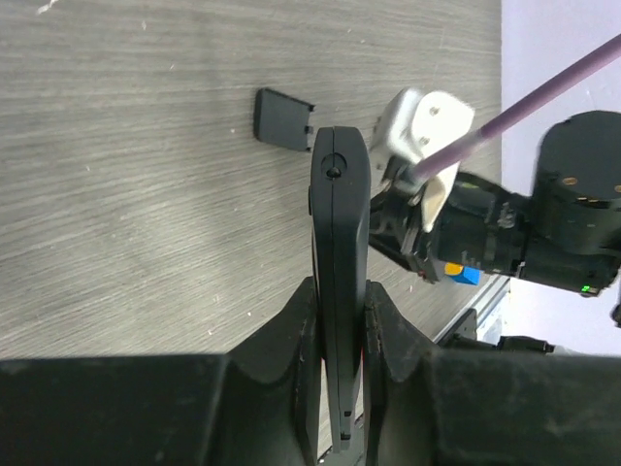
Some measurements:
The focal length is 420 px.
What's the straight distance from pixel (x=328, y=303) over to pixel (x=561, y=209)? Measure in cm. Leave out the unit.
16.1

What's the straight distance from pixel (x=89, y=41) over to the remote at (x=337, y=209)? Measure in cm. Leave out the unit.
19.7

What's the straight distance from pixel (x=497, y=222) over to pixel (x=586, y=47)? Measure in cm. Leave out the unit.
55.3

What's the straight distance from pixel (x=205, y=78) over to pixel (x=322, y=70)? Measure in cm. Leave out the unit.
11.8

